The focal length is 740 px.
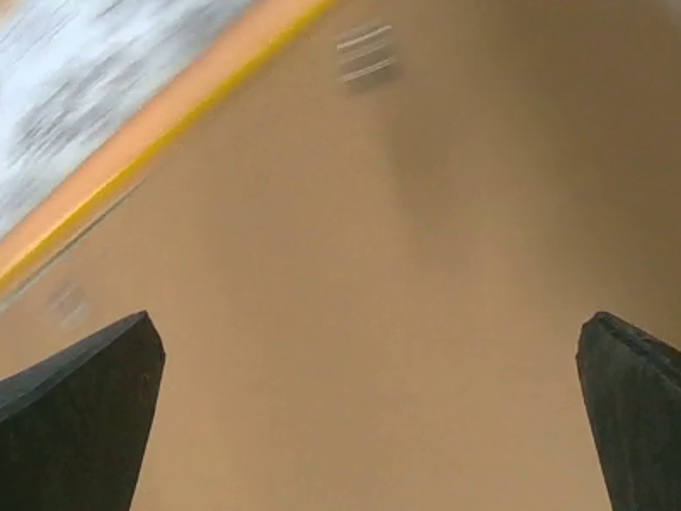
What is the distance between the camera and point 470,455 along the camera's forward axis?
0.270 meters

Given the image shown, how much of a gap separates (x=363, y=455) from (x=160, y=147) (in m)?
0.150

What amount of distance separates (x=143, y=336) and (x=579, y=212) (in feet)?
0.466

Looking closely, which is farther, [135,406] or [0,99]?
[0,99]

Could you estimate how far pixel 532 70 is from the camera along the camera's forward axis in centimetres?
22.2

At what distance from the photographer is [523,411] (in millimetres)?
255

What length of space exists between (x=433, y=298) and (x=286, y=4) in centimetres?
11.9

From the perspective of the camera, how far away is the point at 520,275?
243 mm

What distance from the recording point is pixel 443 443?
0.899ft

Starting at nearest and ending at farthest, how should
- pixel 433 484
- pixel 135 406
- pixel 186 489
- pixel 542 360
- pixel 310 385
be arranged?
pixel 135 406, pixel 542 360, pixel 433 484, pixel 310 385, pixel 186 489

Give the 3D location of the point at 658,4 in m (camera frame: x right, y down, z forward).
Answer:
(0.091, -0.072, 0.204)

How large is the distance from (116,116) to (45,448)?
10.16 inches

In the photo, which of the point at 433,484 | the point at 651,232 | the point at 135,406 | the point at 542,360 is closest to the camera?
the point at 135,406

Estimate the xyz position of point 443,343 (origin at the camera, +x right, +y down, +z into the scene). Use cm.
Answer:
(3.7, 3.2, 26.6)

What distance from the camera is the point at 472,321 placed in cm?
25.8

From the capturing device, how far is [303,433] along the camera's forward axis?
1.018 feet

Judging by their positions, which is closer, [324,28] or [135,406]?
[135,406]

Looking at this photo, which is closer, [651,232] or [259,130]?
[651,232]

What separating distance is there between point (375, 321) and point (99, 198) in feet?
0.464

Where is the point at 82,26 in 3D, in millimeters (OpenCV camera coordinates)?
(-115, -103, 331)

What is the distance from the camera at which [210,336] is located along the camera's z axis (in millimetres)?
328

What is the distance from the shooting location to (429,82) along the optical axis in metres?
0.241

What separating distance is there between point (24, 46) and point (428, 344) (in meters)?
0.241
